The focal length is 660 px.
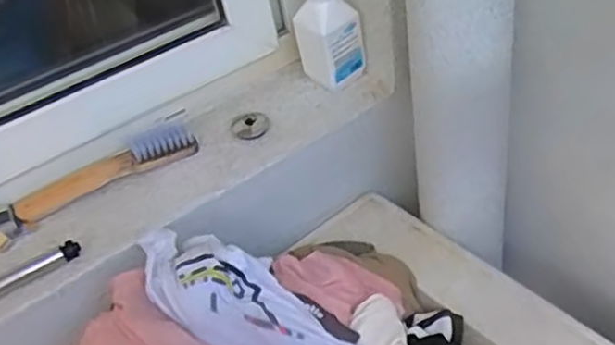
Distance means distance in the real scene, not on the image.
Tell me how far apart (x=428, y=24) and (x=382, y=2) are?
0.131 m

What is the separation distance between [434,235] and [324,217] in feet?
0.484

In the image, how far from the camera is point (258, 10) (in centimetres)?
82.8

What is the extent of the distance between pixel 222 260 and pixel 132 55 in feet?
0.950

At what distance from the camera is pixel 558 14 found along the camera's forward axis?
2.120ft

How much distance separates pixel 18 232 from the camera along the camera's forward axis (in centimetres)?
72.0

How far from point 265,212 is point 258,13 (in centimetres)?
24.9

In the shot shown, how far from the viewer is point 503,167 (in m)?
0.751

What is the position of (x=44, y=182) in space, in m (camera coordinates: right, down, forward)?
(-0.287, 0.011, 0.754)

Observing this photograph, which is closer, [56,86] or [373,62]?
[56,86]

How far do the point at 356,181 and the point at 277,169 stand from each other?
0.440ft

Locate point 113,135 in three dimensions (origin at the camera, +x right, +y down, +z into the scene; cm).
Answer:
(-22.1, -4.3, 77.9)

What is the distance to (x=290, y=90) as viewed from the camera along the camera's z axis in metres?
0.866

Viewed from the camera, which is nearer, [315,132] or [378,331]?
[378,331]

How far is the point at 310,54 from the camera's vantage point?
0.812 meters

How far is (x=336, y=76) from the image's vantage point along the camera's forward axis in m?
0.811

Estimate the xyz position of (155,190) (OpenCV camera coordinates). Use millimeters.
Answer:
(-169, 20, 755)

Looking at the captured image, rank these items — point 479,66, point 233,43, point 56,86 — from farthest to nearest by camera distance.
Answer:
point 233,43 → point 56,86 → point 479,66

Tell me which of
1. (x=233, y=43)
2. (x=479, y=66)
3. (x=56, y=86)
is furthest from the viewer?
(x=233, y=43)

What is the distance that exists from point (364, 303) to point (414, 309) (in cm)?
10.3

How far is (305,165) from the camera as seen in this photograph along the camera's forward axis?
31.44 inches

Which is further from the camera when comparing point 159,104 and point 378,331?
point 159,104

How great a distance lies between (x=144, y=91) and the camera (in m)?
0.771
